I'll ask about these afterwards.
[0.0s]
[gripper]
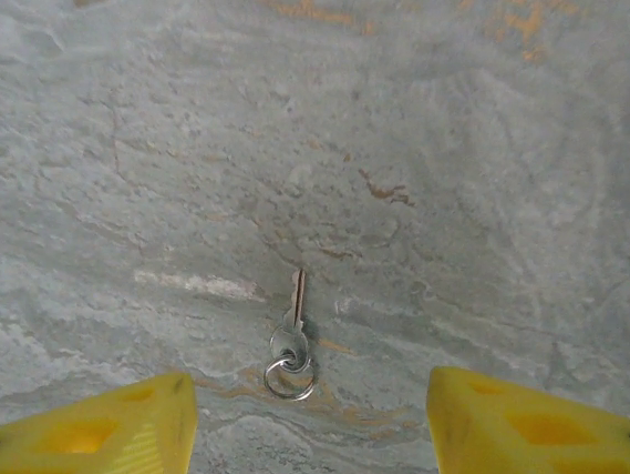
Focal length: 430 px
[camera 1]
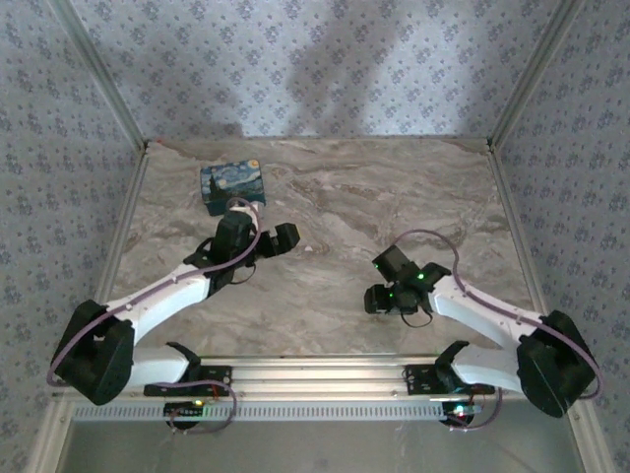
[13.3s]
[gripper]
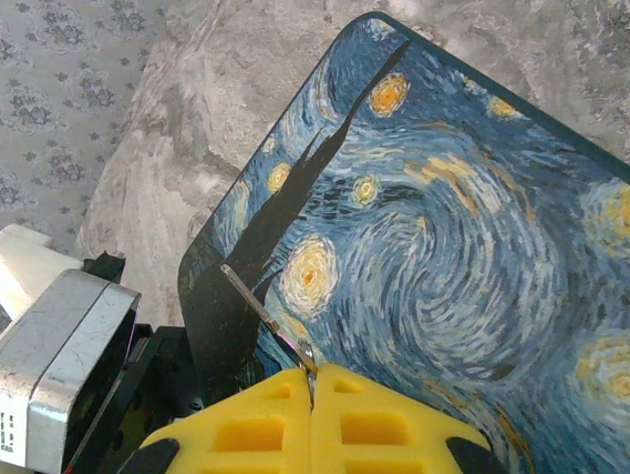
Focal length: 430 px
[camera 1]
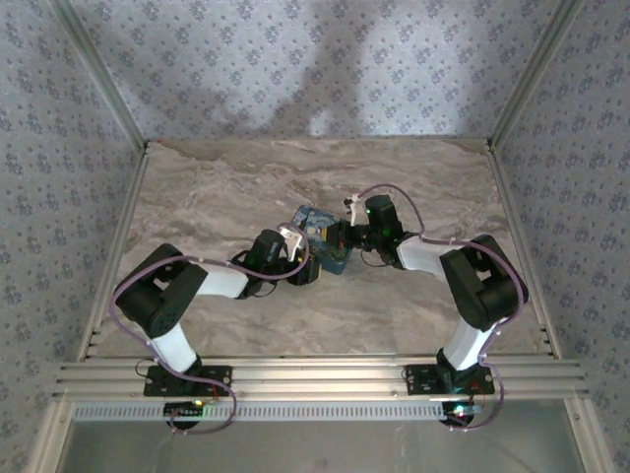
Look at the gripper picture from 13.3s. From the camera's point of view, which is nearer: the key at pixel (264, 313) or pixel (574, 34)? the key at pixel (264, 313)
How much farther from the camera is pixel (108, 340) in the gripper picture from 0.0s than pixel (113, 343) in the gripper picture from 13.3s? 2.1 cm
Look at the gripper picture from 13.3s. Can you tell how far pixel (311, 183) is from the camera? 13.2 cm
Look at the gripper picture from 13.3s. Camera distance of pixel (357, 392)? 8.0 cm
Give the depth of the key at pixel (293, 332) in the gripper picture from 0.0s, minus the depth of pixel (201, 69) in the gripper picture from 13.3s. -29.4 cm
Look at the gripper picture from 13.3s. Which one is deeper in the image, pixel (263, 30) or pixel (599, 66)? pixel (263, 30)
